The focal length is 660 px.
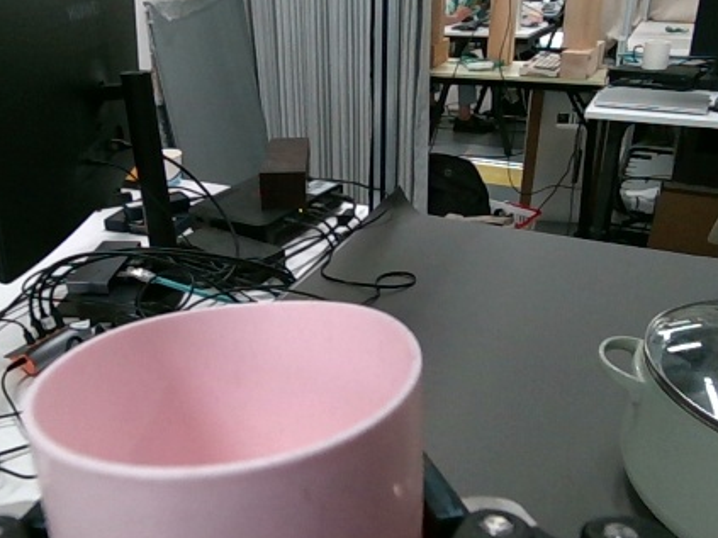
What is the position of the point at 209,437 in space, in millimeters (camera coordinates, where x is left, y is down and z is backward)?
(33, 37, -145)

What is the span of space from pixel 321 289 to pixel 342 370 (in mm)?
856

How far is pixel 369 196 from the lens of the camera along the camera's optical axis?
4.247ft

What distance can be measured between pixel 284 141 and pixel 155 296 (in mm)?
522

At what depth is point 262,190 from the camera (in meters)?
1.16

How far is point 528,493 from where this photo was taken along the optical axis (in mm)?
632

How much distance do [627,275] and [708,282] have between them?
0.11m

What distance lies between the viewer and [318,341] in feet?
0.47

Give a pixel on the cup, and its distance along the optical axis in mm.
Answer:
(231,484), 84 mm

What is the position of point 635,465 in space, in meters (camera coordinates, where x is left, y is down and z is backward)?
(-0.243, 0.173, -0.609)

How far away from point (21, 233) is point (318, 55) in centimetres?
191.5

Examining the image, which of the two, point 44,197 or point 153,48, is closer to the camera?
point 44,197

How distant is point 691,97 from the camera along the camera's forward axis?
2.19m

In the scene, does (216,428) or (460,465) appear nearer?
(216,428)

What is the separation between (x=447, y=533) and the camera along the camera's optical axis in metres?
0.13

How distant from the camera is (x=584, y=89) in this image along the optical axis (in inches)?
96.31

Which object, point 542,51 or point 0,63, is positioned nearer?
point 0,63

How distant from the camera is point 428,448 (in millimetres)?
681
